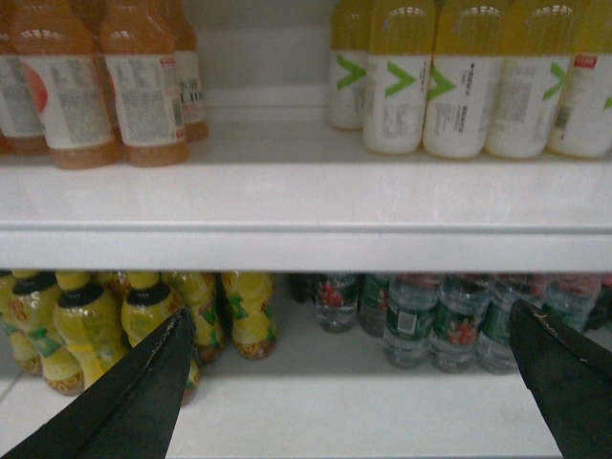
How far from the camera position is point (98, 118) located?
379mm

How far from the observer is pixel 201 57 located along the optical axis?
0.53m

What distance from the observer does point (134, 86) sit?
1.161ft

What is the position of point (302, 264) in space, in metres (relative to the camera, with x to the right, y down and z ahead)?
(-0.008, 0.020, 0.292)

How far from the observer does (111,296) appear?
43.6 centimetres

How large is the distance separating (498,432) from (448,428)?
5.9 cm

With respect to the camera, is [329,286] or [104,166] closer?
[104,166]

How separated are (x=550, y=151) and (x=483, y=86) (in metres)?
0.13

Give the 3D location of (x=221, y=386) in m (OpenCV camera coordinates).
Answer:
(-0.126, 0.202, 0.522)

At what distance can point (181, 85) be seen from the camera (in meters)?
0.45

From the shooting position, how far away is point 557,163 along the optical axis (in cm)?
40.1

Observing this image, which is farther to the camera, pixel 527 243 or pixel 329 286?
pixel 329 286

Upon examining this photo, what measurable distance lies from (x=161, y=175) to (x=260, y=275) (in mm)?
174

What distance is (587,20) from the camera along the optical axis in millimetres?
359

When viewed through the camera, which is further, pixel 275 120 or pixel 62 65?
pixel 275 120

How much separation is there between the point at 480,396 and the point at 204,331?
1.242 ft

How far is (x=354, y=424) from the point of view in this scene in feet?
1.56
